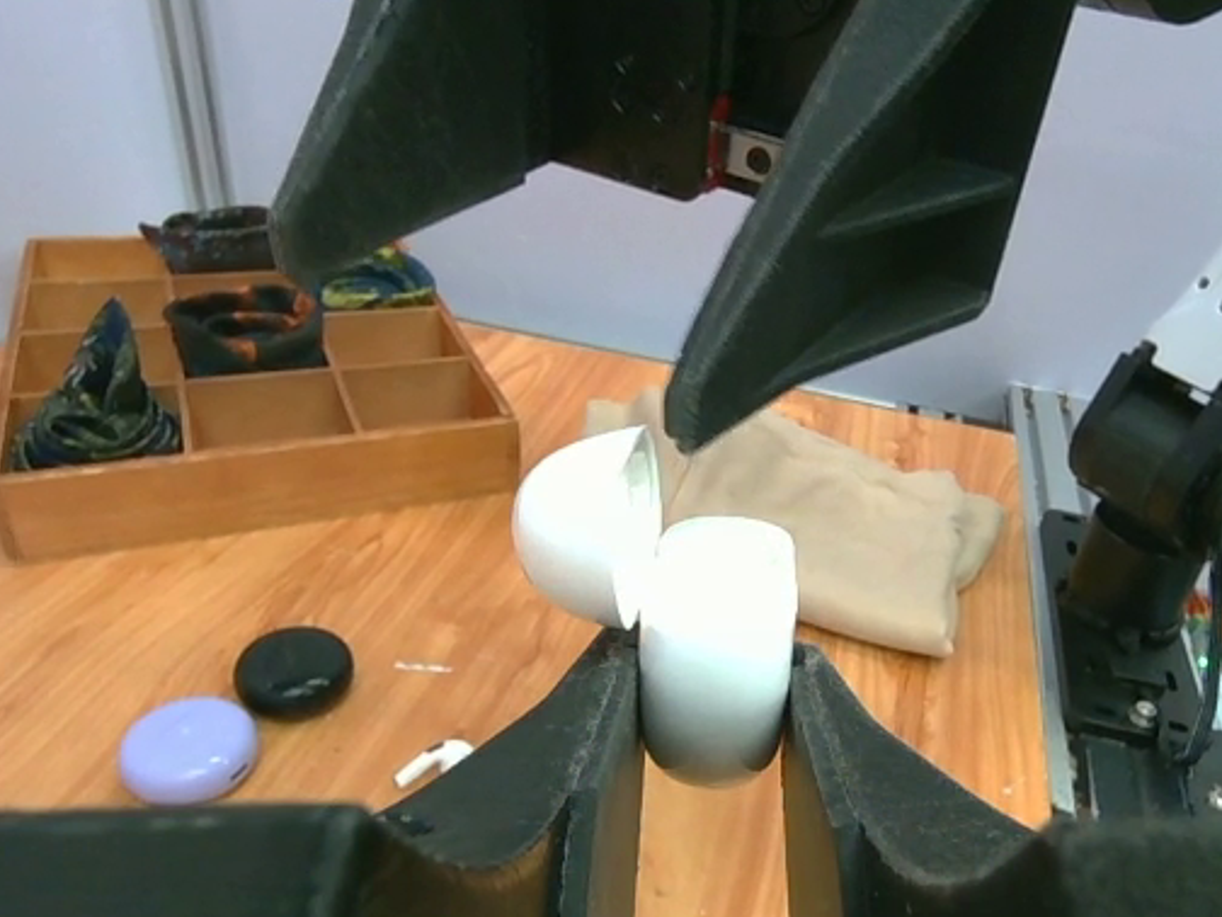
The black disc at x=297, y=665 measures 48 mm across.
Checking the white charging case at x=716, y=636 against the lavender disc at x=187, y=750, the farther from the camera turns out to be the lavender disc.
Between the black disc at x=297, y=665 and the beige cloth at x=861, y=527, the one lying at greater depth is the beige cloth.
